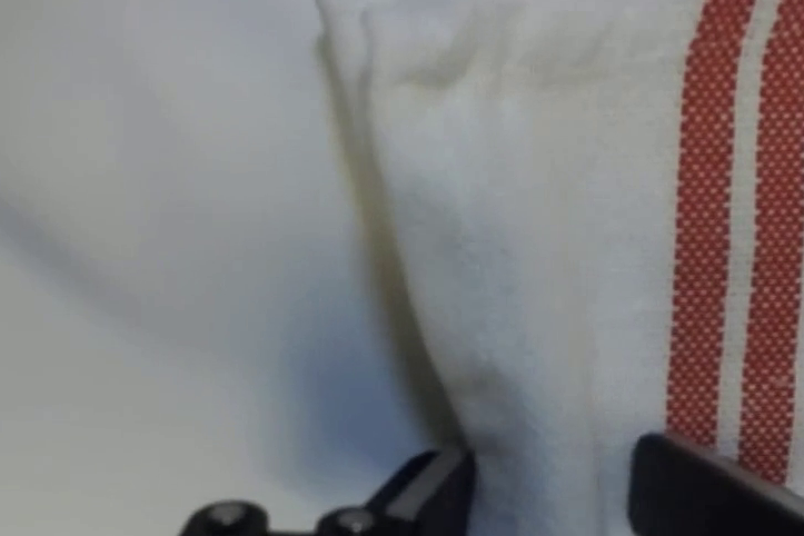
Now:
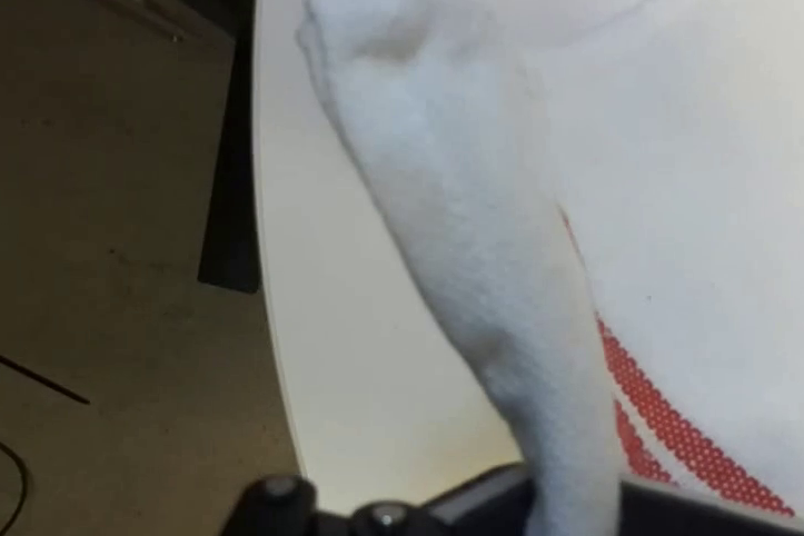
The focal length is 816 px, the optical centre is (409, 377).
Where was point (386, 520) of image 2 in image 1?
on the gripper
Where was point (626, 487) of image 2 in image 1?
on the gripper
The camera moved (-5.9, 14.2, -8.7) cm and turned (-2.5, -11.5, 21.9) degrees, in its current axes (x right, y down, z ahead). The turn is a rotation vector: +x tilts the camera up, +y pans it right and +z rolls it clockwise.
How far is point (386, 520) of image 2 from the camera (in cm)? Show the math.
Match in image 1: it moves with the camera, so can't triangulate
Estimated depth ≈ 12.1 cm
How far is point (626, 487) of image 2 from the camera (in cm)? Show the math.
Match in image 1: it moves with the camera, so can't triangulate
Estimated depth ≈ 13.8 cm
